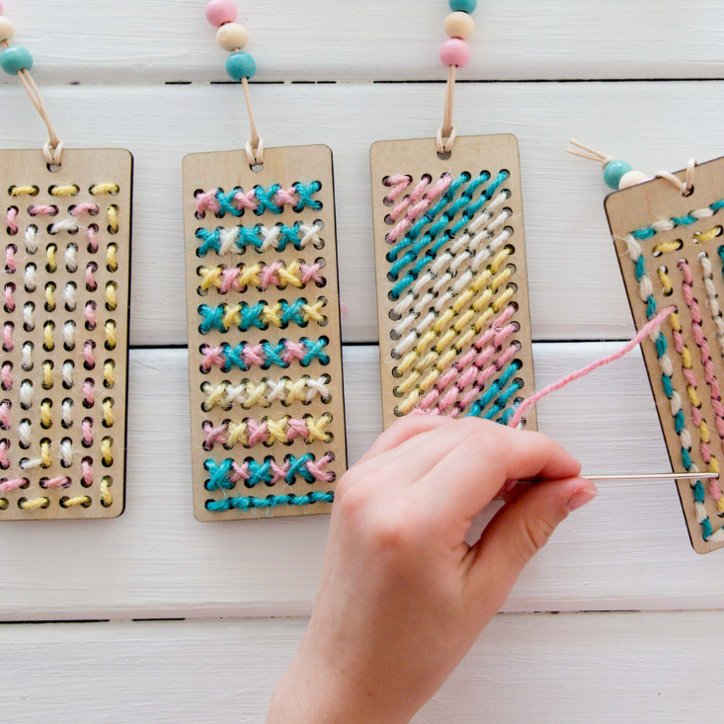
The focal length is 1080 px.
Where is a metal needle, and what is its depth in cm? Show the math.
Location: (639, 477)
Endpoints: (521, 479), (718, 475)
Size in the image = sqrt((718 - 521)**2 + (479 - 475)**2) = 197 px
Actual size ~ 6.6 cm
Depth = focal length * actual size / size in the image = 1080 * 6.6 / 197 = 36.2 cm
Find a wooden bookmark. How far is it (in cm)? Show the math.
Location: (262, 333)
Endpoints: (262, 152), (266, 514)
Size in the image = sqrt((266 - 262)**2 + (514 - 152)**2) = 362 px
Actual size ~ 12.6 cm
Depth = focal length * actual size / size in the image = 1080 * 12.6 / 362 = 37.6 cm
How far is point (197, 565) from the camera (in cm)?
38.3
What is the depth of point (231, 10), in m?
0.389
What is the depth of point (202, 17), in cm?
39.6
